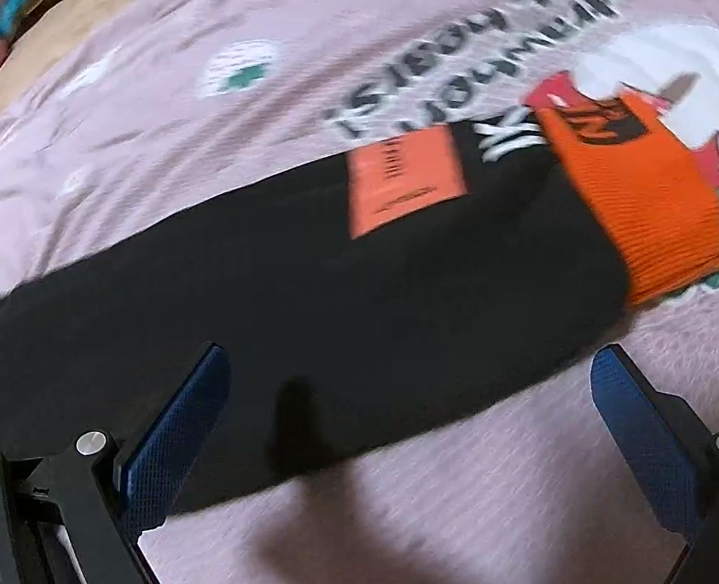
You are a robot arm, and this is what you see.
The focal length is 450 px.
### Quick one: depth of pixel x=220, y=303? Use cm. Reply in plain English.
16.7 centimeters.

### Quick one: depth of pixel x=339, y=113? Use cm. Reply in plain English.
19.9 centimeters.

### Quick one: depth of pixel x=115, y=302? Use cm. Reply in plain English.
19.0 centimeters.

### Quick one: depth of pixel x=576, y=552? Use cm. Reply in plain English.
9.2 centimeters.

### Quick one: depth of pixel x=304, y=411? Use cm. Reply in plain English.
13.5 centimeters.

